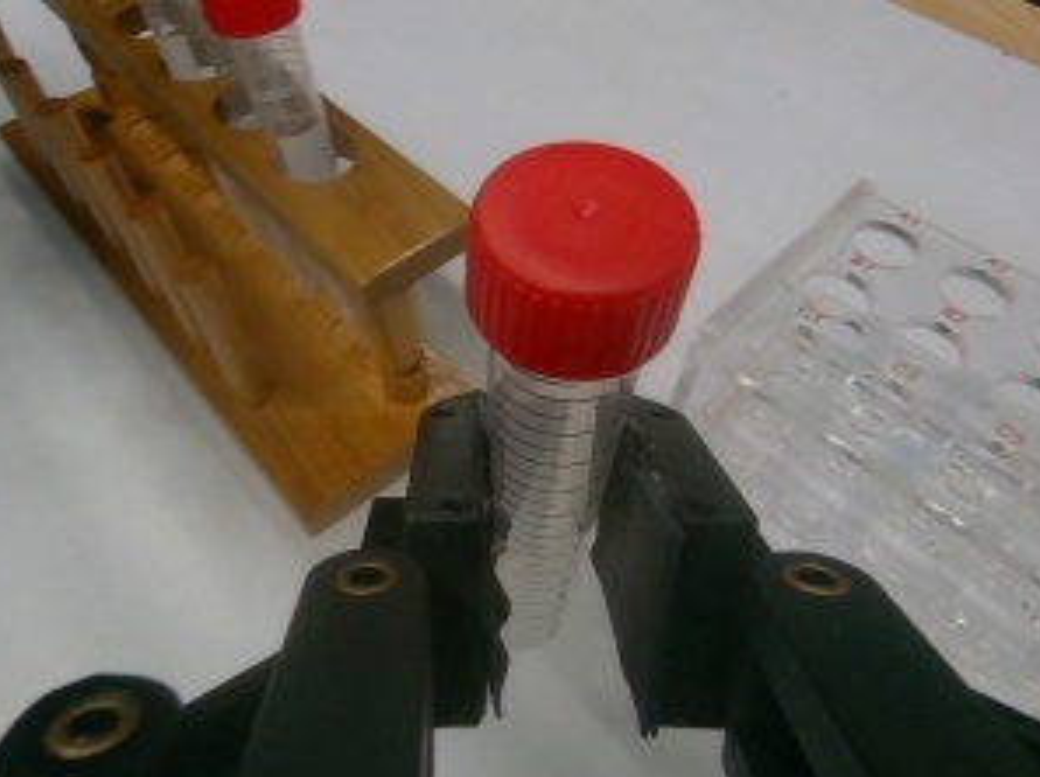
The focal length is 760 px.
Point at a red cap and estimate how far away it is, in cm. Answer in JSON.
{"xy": [583, 222], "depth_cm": 6.3}
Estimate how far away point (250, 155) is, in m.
0.20
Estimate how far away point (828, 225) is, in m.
0.20
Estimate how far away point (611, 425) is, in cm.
8.1
